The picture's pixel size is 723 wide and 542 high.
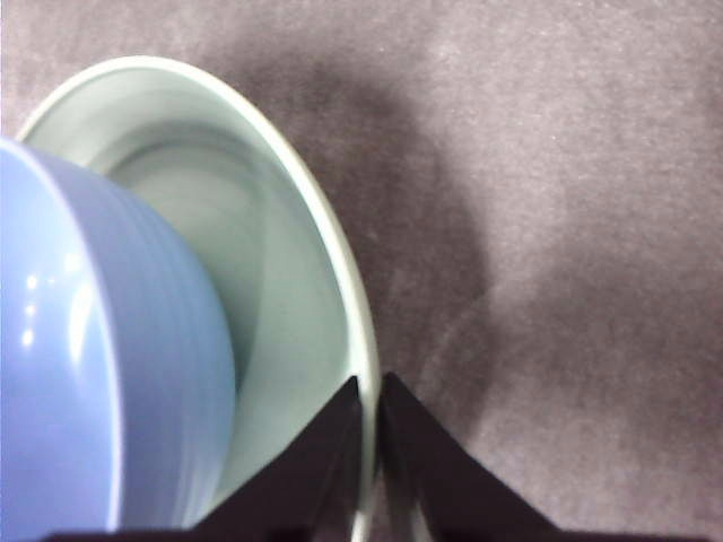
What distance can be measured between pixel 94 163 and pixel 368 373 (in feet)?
0.42

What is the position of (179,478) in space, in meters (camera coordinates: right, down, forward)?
(-0.040, 0.044, 0.107)

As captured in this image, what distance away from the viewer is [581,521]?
0.406ft

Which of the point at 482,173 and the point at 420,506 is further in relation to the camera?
the point at 482,173

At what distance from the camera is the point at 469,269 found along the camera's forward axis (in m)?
0.14

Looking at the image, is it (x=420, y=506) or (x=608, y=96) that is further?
(x=608, y=96)

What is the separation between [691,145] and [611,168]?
18 mm

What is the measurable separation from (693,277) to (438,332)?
0.208 feet

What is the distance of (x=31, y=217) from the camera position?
164 millimetres

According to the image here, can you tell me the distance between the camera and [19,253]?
0.17 m

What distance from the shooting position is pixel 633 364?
122mm

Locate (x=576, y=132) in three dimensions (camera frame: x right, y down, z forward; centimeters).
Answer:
(5.4, -3.6, 13.4)

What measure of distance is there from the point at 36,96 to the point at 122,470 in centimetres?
24.6

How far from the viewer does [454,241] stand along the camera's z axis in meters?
0.15

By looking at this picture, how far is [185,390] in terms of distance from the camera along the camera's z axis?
108 mm

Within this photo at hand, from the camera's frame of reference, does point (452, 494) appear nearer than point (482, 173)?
Yes

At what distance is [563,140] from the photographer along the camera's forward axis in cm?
13.6
